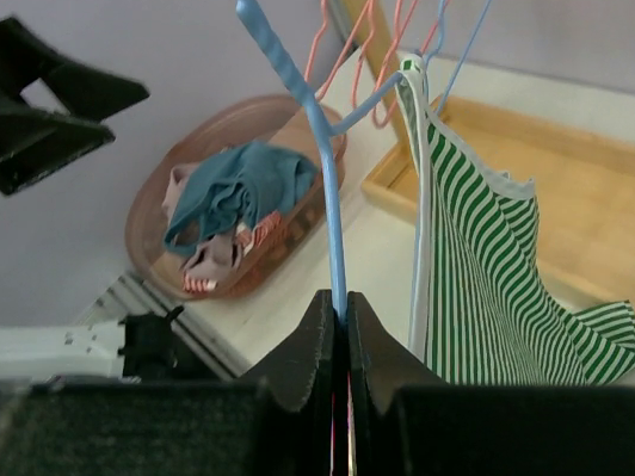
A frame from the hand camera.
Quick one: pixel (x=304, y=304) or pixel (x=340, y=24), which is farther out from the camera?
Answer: I'd go with pixel (x=340, y=24).
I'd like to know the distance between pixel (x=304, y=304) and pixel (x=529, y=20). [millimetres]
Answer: roughly 597 mm
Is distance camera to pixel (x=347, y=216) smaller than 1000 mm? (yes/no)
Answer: yes
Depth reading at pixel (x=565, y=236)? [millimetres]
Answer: Around 632 mm.
